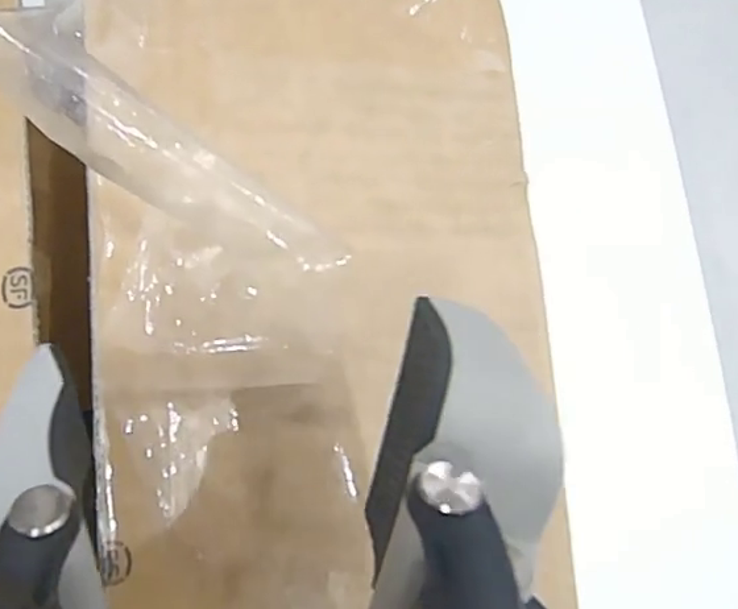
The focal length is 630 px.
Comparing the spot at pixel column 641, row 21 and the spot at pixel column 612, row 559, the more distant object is the spot at pixel column 641, row 21.
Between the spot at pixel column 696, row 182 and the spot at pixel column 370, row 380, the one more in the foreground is the spot at pixel column 370, row 380.
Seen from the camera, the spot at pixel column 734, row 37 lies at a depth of 115 cm.
